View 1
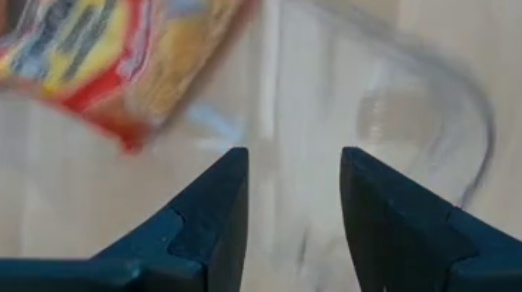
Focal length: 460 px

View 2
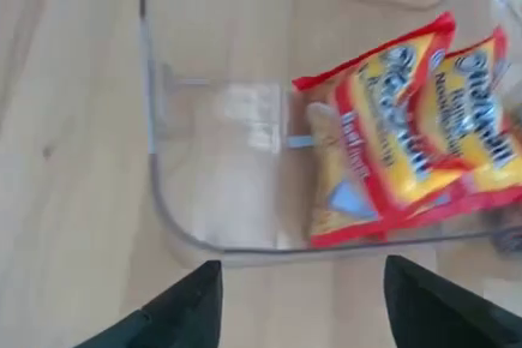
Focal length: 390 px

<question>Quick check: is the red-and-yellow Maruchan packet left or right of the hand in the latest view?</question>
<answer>right</answer>
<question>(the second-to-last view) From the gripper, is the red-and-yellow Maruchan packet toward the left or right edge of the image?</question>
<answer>left</answer>
